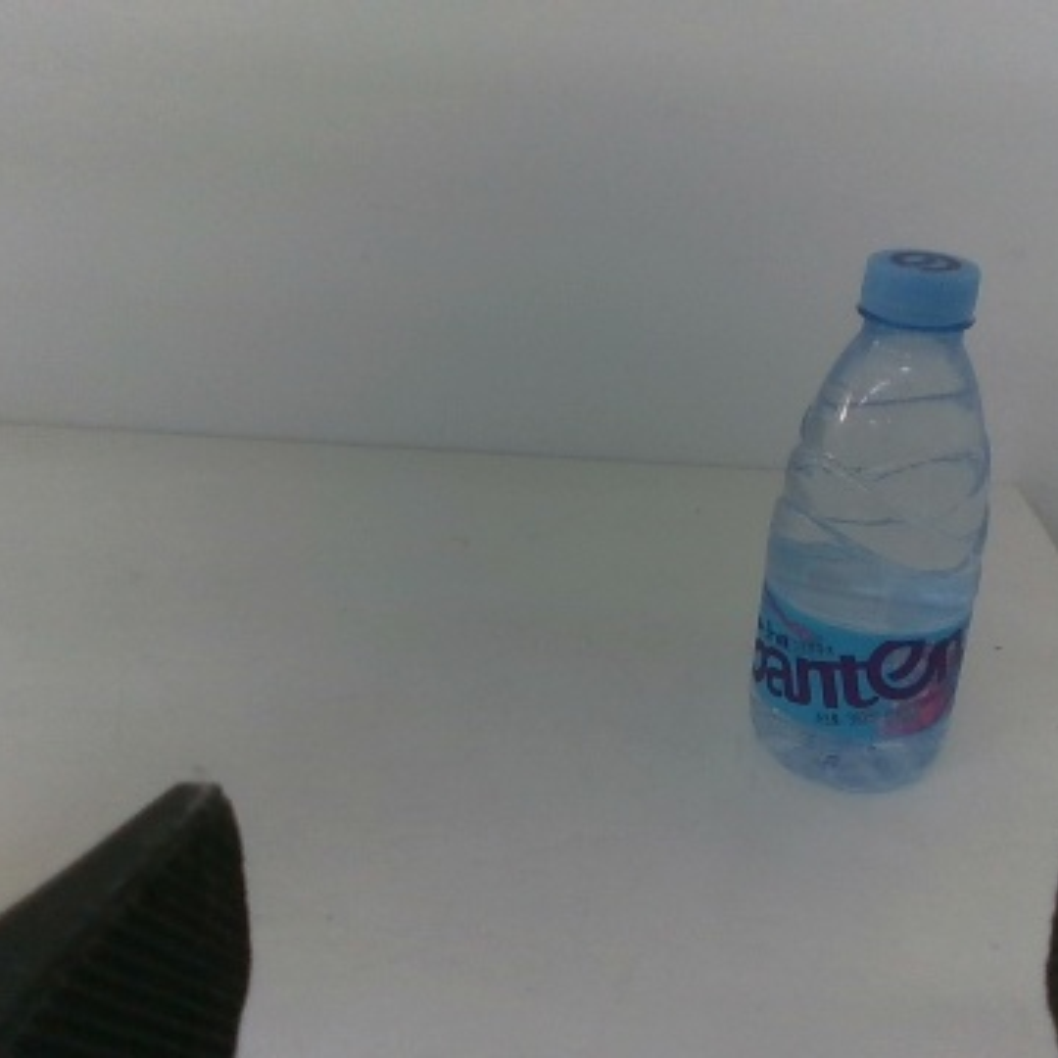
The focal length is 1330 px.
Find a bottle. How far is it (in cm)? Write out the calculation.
Position in the image: (880, 518)
Edges: (836, 785), (925, 251)
Size in pixels = sqrt((925 - 836)**2 + (785 - 251)**2) = 541 px
Physical size ~ 16.0 cm
Depth = focal length * physical size / size in pixels = 1330 * 16.0 / 541 = 39.3 cm
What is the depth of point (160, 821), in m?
0.104
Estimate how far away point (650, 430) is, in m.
0.636
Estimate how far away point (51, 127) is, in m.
0.584
